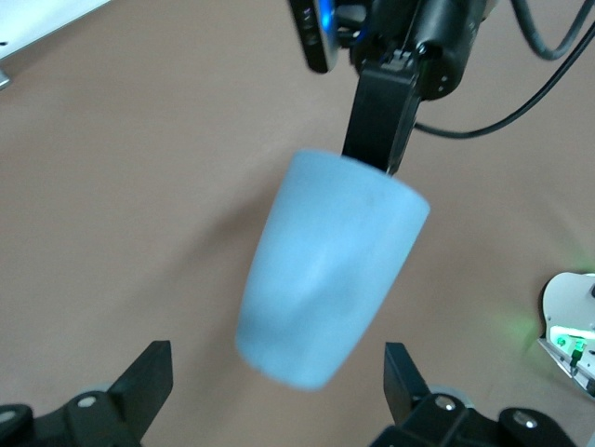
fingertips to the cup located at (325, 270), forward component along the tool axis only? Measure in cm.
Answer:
8.8 cm ahead.
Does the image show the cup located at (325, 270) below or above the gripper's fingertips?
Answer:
In the image, the cup located at (325, 270) is above the gripper's fingertips.
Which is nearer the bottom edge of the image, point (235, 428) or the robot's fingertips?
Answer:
Point (235, 428) is nearer the bottom of the image than the robot's fingertips.
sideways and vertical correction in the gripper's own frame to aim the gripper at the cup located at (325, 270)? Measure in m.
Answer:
It's 0.028 m right and 0.025 m up.
